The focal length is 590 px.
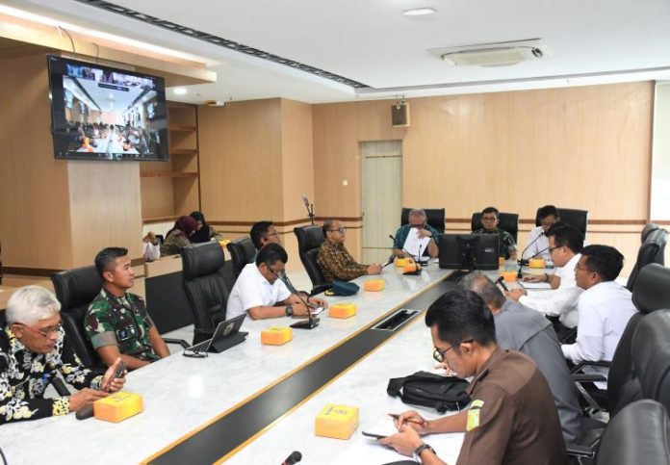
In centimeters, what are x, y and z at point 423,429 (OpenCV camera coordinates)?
(28, 62, 186)

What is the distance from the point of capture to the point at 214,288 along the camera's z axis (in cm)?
380

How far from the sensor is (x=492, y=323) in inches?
64.9

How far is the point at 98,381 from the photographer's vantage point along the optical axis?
2355mm

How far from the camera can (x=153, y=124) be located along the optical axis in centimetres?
537

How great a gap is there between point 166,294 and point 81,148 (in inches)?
64.2

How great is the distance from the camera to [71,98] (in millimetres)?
4480

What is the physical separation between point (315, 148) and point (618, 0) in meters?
6.03

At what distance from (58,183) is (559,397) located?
410 centimetres

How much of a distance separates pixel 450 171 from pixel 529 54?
3.30 metres

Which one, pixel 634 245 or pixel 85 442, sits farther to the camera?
pixel 634 245

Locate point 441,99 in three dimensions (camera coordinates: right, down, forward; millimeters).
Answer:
(1557, -1945, 8586)

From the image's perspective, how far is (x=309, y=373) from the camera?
8.09 ft

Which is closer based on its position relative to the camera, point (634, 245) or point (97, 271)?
point (97, 271)

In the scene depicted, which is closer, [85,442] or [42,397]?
[85,442]

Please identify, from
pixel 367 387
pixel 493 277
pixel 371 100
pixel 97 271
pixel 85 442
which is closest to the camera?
pixel 85 442

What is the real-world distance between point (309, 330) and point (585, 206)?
602 centimetres

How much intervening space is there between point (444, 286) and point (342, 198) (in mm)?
5178

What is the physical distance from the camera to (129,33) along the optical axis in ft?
14.4

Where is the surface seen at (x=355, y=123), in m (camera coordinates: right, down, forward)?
(0.32, -1.70, 9.18)

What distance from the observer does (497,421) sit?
144 centimetres

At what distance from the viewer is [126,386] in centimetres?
236

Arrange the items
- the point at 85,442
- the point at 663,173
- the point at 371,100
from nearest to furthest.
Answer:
the point at 85,442 → the point at 663,173 → the point at 371,100
